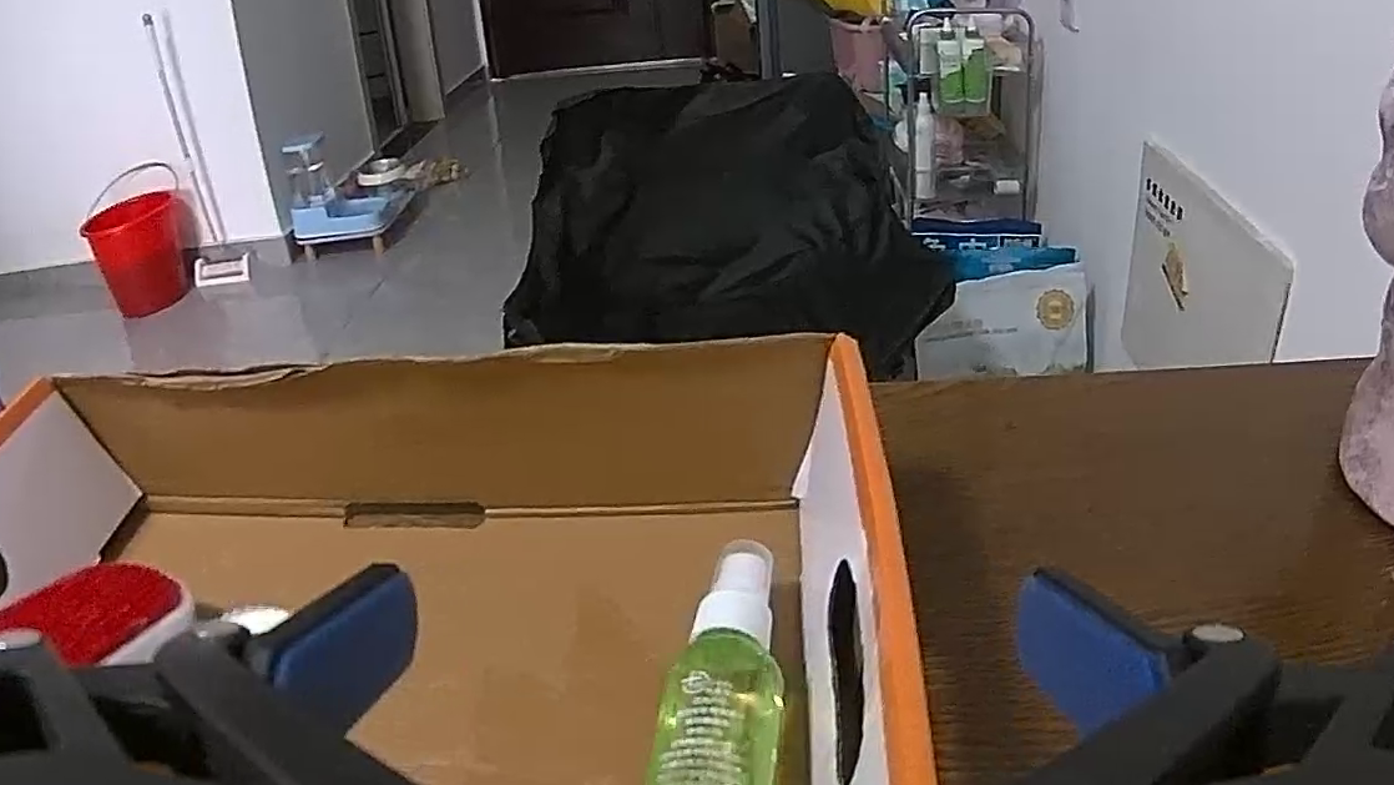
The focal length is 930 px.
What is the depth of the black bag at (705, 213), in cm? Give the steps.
Actual span: about 52.4 cm
Endpoints: (536, 199), (908, 231)
Span in pixels = sqrt((908 - 536)^2 + (231 - 199)^2) = 373 px
Depth = focal length * actual span / span in pixels = 930 * 52.4 / 373 = 130.6 cm
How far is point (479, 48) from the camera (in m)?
4.40
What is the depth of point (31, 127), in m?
2.33
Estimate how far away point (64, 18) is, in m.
2.17
